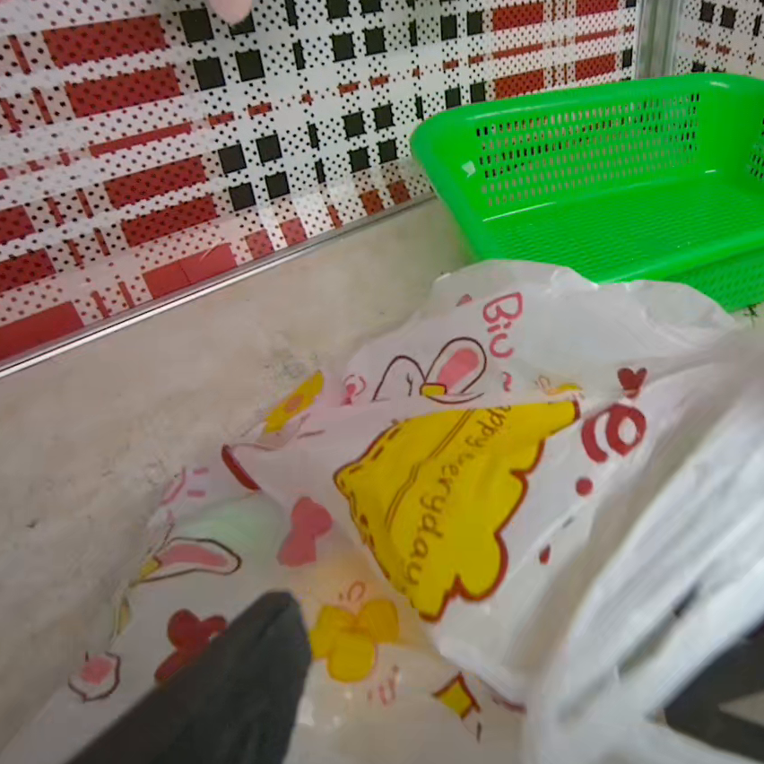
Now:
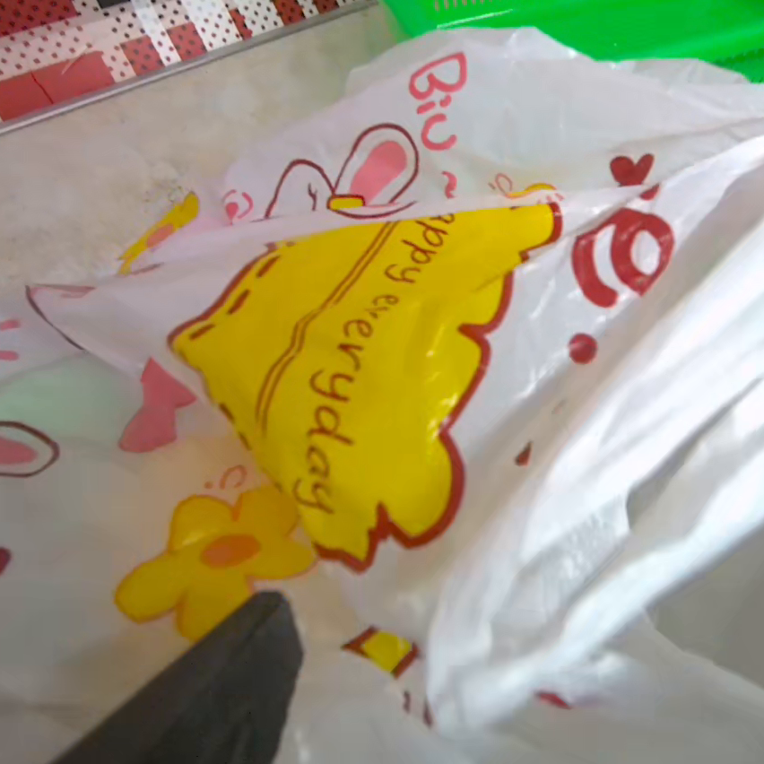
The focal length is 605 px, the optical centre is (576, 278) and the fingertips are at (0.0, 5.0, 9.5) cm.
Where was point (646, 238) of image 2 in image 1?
[628, 422]
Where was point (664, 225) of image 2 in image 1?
[640, 415]
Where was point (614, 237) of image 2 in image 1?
[608, 420]
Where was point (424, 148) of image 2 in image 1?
[491, 355]
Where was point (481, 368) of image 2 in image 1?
[522, 496]
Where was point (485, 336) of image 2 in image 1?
[525, 476]
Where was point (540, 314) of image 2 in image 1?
[559, 464]
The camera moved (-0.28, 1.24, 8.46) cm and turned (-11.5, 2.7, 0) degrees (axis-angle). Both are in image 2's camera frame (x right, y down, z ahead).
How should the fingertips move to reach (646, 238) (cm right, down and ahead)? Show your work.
Same point in image 1: (628, 422)
Lens distortion: small, but non-square pixels can throw off triangulation
Depth by eye ≈ 11.8 cm
Right of the camera = (x - centre x) · depth / focal length = (646 - 576) · 11.8 / 605 = 1.4 cm
Down from the camera = (y - centre y) · depth / focal length = (238 - 278) · 11.8 / 605 = -0.8 cm
Offset = (right, down, depth) - fingertips = (1.4, -0.8, 11.8) - (0.0, 5.0, 9.5) = (1.4, -5.8, 2.3) cm
If I closed now, would that point be between the fingertips? no
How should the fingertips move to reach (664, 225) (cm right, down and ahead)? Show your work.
Same point in image 1: (640, 415)
Lens distortion: small, but non-square pixels can throw off triangulation
Depth by eye ≈ 11.9 cm
Right of the camera = (x - centre x) · depth / focal length = (664 - 576) · 11.9 / 605 = 1.7 cm
Down from the camera = (y - centre y) · depth / focal length = (225 - 278) · 11.9 / 605 = -1.0 cm
Offset = (right, down, depth) - fingertips = (1.7, -1.0, 11.9) - (0.0, 5.0, 9.5) = (1.7, -6.0, 2.4) cm
If I closed now, would that point be between the fingertips? no
